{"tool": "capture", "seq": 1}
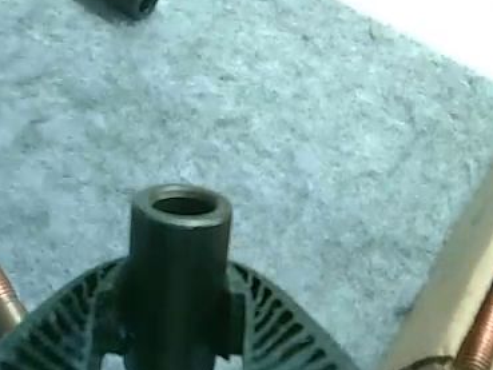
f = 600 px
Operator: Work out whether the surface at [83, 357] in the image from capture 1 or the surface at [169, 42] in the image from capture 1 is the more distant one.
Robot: the surface at [169, 42] in the image from capture 1
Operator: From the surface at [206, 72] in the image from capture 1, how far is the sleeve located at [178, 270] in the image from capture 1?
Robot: about 15 cm
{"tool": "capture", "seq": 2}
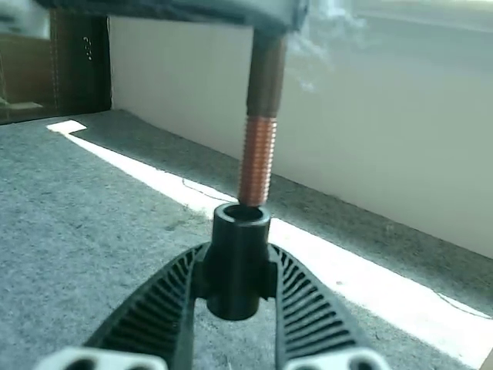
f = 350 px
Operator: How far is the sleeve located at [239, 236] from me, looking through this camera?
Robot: about 11 cm
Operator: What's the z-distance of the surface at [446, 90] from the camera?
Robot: about 40 cm
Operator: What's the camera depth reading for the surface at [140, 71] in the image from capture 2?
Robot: about 69 cm
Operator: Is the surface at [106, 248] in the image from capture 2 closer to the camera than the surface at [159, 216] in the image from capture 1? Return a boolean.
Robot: false
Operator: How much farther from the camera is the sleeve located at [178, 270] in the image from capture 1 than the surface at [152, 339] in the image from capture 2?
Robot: 3 cm
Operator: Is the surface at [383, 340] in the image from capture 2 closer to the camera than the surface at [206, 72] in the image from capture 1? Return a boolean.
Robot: false
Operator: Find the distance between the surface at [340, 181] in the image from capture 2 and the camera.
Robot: about 51 cm
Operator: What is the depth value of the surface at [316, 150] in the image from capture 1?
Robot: about 23 cm
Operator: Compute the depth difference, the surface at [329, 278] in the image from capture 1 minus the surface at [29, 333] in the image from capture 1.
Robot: about 11 cm
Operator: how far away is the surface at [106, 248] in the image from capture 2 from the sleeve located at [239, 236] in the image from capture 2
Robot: about 28 cm
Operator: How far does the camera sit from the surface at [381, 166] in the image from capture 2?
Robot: about 47 cm
